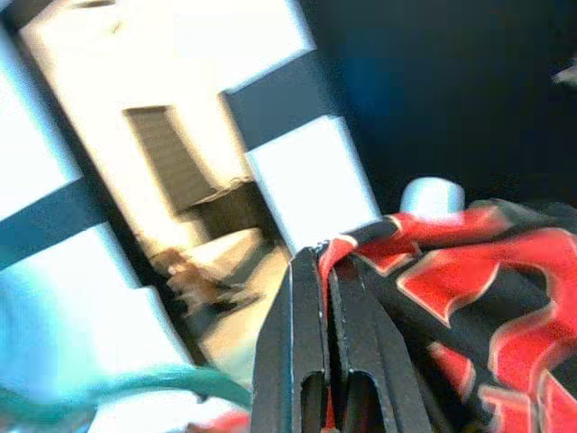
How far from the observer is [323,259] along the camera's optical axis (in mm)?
91

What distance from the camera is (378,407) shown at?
0.07m

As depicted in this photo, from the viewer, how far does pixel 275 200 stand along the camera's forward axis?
3.679ft

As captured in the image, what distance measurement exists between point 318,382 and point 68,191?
105.7 cm

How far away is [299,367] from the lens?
6.9 cm

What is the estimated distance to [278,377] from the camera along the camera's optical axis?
0.231ft

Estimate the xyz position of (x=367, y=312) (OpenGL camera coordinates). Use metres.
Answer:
(0.018, -0.022, -0.076)

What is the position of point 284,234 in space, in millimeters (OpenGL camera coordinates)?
(0, -75, -1132)

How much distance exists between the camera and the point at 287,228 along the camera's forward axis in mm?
1131

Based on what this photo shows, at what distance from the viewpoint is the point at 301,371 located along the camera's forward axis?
6.9 centimetres

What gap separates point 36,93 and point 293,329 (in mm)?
1141

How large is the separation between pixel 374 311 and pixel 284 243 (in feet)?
3.52

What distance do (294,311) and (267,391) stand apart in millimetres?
17

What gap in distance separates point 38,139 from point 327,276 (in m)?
1.09

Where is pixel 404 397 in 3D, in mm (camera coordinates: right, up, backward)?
(21, -32, -62)

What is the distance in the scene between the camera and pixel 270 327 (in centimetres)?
8.2

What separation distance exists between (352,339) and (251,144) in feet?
3.48

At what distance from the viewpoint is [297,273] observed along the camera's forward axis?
0.296ft
